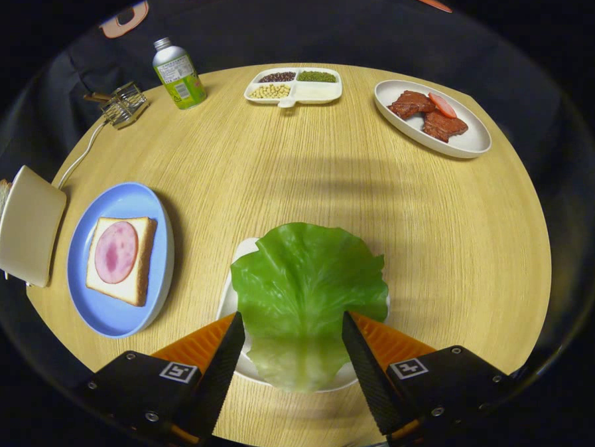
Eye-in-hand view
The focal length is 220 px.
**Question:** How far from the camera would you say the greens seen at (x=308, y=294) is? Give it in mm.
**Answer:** 138 mm

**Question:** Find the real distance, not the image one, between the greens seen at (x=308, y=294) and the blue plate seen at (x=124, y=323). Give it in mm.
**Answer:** 214 mm

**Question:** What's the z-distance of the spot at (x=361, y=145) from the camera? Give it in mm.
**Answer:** 245 mm

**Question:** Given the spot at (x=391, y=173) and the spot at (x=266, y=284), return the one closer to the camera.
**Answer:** the spot at (x=266, y=284)

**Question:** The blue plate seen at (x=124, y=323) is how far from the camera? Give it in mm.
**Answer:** 158 mm

